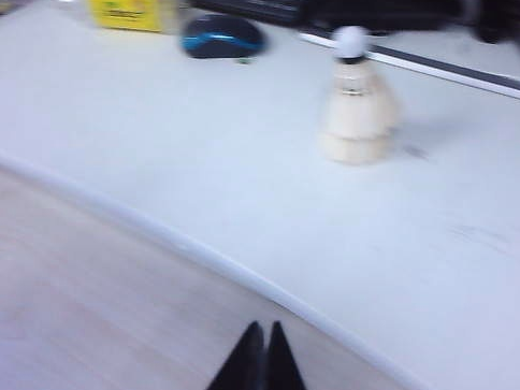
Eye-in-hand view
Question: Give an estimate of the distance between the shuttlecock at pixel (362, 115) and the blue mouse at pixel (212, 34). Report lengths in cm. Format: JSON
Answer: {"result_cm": 23.4}

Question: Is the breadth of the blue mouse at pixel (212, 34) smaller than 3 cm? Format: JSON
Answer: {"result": false}

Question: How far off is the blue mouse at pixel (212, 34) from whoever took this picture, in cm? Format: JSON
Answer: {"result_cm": 53.7}

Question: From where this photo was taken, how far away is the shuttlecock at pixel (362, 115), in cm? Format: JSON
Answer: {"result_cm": 38.5}

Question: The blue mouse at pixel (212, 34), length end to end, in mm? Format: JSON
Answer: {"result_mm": 88}

